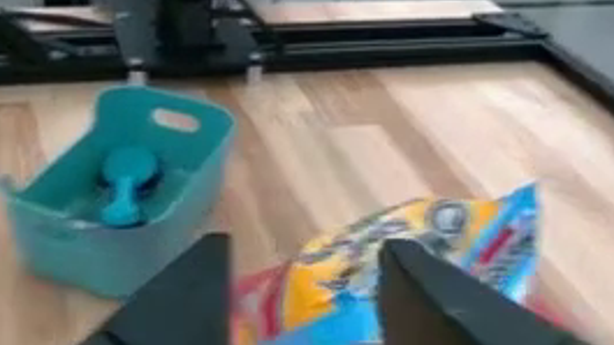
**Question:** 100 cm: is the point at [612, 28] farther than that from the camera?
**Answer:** Yes.

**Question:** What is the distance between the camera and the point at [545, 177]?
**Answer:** 60.2 cm.

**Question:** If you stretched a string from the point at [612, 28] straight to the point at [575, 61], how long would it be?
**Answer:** I get 287.6 cm.

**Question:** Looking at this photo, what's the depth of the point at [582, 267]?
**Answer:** I'd say 51.1 cm.

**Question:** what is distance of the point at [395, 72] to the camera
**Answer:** Looks like 73.6 cm.

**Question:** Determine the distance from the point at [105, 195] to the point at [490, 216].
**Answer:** Looks like 27.2 cm.

